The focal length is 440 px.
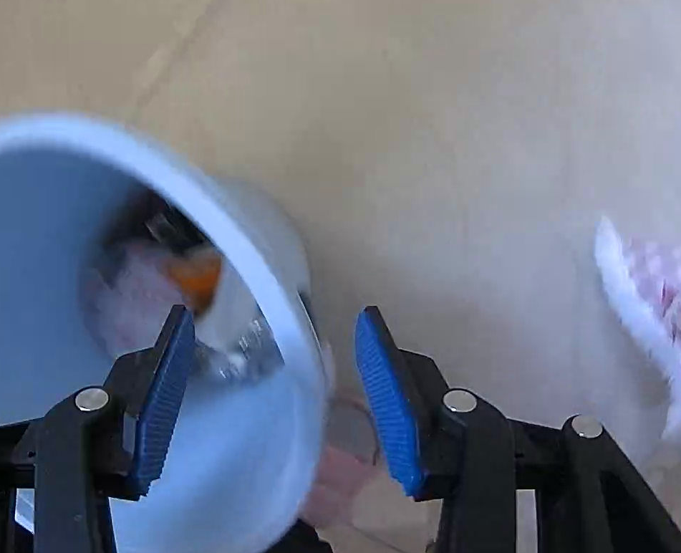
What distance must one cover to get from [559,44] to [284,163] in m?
0.29

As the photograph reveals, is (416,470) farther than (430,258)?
No

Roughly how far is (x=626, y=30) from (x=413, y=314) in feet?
1.21

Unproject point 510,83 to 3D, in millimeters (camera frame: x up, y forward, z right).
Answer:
(166, 351, 161)

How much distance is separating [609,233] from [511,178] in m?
0.12

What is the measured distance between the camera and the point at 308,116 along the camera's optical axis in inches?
14.14

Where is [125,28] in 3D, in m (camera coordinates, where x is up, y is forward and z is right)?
(0.237, 0.338, -0.204)

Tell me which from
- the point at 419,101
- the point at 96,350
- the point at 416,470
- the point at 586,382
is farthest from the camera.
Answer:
the point at 586,382

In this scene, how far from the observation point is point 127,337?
0.32 m

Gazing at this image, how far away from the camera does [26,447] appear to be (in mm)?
62

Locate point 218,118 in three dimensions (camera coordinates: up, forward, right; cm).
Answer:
(13.9, 36.0, -10.7)

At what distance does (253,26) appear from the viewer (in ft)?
1.12

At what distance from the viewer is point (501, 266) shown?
0.39 m

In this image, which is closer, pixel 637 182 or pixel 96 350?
pixel 96 350

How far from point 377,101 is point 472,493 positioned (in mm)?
347

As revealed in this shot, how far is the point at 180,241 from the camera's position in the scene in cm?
31.4

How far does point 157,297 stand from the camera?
12.46 inches

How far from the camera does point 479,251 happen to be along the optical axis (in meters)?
0.38

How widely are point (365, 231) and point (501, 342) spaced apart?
0.17 metres

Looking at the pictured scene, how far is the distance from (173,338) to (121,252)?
25.5 cm

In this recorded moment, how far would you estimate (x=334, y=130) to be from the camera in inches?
14.25

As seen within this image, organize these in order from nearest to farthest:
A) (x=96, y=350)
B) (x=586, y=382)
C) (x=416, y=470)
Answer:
(x=416, y=470), (x=96, y=350), (x=586, y=382)

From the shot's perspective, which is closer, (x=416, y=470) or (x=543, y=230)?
(x=416, y=470)
